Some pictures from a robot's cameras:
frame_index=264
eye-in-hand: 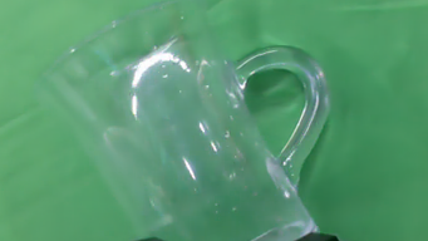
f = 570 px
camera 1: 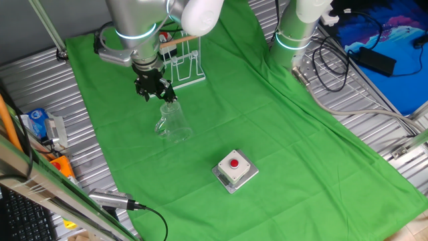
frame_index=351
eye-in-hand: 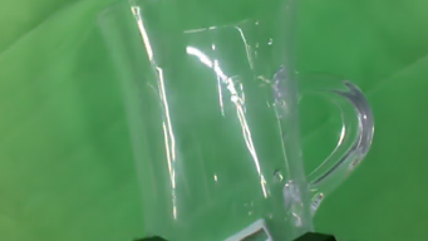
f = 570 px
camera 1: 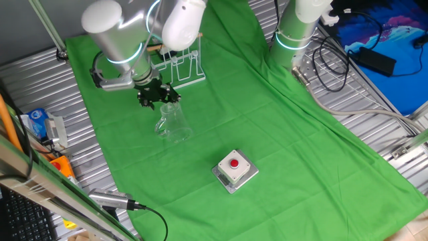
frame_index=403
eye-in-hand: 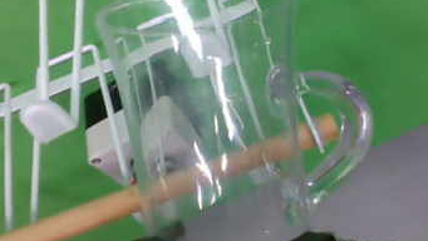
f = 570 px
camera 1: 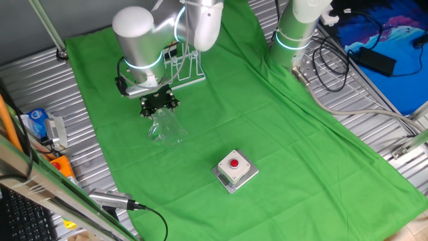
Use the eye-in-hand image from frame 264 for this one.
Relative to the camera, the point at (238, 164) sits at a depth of 29 centimeters.
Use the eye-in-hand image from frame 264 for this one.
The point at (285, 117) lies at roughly 30 centimeters from the camera.
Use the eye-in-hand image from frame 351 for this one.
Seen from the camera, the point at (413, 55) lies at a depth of 39 centimeters.
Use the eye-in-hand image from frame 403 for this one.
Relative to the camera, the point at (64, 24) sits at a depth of 42 centimeters.
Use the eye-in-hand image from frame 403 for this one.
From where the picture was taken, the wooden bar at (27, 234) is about 29 centimeters away.
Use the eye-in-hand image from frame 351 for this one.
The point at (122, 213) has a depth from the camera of 43 centimeters.
